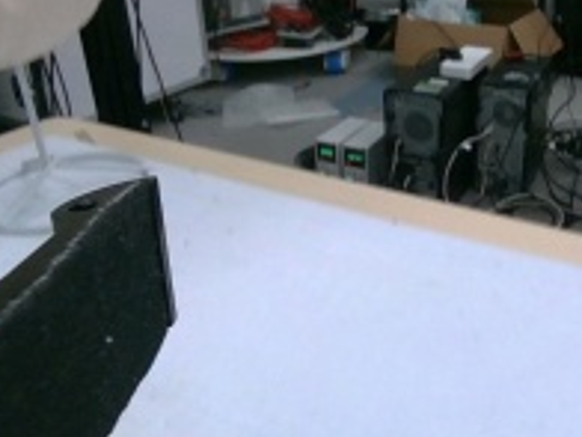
Point (372, 322) from point (500, 248), distance?
Options: 5 in | 7 in
-> 5 in
Distance from camera to point (372, 322): does it exceed 24 in?
Options: No | Yes
-> No
which one closer to camera, point (185, 37) or point (253, 292)?
Options: point (185, 37) | point (253, 292)
-> point (253, 292)
